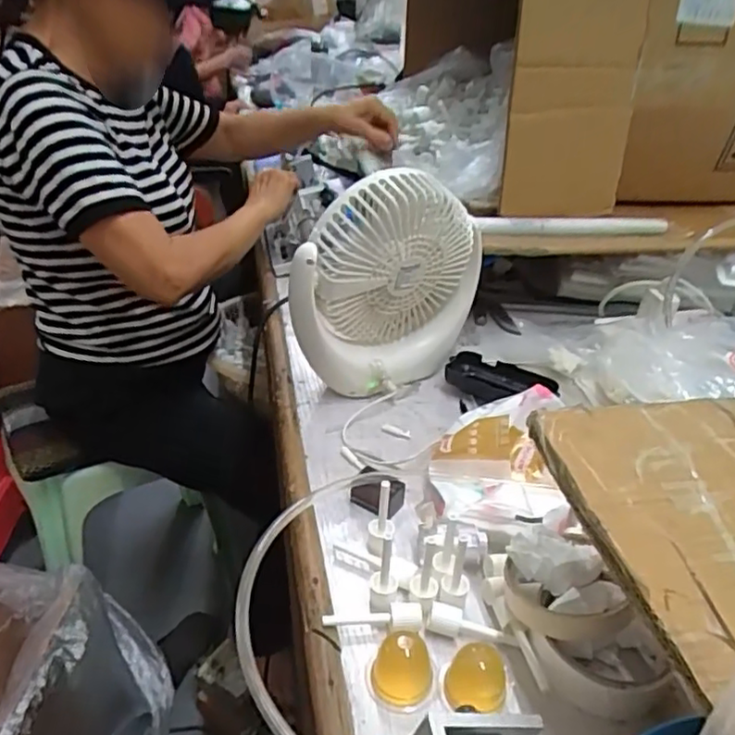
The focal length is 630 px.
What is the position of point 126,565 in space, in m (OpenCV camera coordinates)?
(-0.542, 0.444, 1.424)

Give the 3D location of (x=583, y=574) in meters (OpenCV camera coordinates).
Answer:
(0.141, 0.135, 0.412)

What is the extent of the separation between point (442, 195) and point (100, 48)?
1.829ft

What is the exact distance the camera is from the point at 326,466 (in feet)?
1.828

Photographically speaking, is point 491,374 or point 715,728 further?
point 491,374

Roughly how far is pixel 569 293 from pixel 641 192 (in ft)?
0.510

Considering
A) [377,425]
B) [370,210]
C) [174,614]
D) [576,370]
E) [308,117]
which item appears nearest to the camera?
[370,210]

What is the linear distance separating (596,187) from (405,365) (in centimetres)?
36.7

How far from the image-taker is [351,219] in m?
0.554

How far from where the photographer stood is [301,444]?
22.37 inches

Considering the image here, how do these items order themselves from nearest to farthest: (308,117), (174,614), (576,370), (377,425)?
(377,425), (576,370), (308,117), (174,614)

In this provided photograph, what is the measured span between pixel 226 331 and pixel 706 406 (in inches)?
31.81

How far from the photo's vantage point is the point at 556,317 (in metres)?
0.796

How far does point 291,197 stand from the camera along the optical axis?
91.9 cm

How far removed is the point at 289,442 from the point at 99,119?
1.519 feet

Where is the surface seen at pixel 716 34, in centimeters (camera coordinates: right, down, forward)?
(39.6, -37.7, 71.9)

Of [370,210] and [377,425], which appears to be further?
[377,425]

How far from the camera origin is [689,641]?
0.844 feet

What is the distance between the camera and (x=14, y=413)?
0.993 m

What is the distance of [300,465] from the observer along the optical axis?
21.38 inches

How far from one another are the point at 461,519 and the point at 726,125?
63.0cm

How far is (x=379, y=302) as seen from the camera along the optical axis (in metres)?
0.605

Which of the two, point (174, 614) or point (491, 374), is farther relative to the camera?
point (174, 614)
